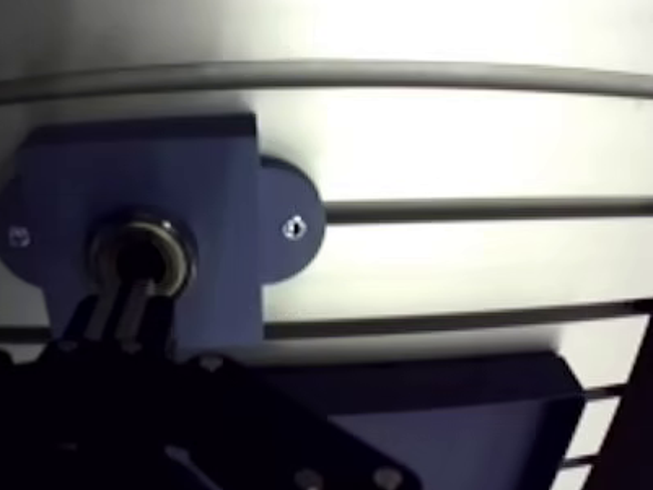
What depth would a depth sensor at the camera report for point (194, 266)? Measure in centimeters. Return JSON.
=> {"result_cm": 18.8}
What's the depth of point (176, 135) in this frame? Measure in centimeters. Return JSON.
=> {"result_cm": 18.2}
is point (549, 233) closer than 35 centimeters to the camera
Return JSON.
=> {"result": true}
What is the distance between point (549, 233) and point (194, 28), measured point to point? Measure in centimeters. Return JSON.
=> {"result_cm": 15.4}
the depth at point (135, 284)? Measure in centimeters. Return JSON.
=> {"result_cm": 16.6}
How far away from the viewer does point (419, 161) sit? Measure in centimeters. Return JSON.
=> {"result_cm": 21.7}
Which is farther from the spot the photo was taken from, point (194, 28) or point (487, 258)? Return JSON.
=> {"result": "point (487, 258)"}
